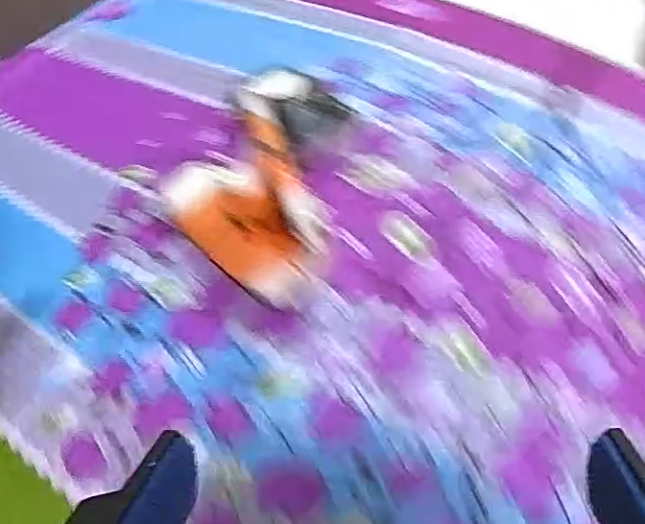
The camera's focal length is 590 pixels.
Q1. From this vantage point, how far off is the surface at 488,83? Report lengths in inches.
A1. 14.9 inches.

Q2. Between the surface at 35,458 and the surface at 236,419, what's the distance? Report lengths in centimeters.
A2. 8.5 centimeters.

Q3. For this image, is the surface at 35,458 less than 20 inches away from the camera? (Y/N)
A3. Y.

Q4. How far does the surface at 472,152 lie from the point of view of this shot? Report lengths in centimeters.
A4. 32.8 centimeters.

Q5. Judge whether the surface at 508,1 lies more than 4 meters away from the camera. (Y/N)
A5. N.

